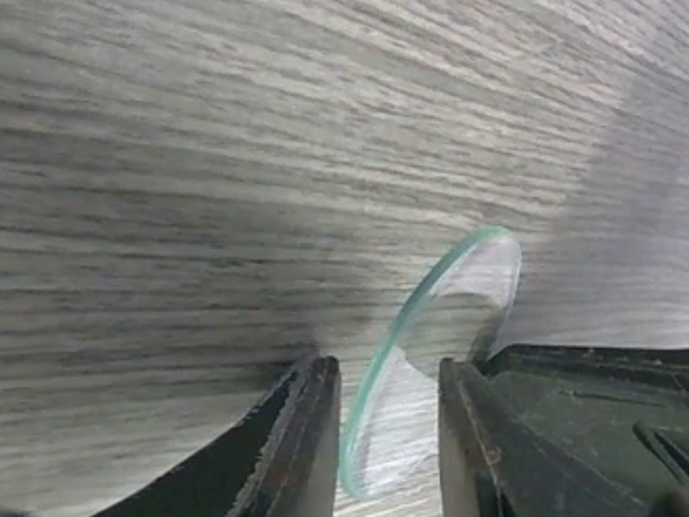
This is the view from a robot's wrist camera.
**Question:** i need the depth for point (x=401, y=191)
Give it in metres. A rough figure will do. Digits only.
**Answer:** 0.15

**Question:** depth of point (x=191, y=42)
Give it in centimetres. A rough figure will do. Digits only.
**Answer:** 11

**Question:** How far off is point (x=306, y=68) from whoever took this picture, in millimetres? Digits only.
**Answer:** 121

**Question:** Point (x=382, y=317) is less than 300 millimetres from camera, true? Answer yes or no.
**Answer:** yes

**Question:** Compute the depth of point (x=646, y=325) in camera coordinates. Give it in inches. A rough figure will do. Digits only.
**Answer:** 10

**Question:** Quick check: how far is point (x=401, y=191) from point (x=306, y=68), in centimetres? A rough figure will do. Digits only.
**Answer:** 3

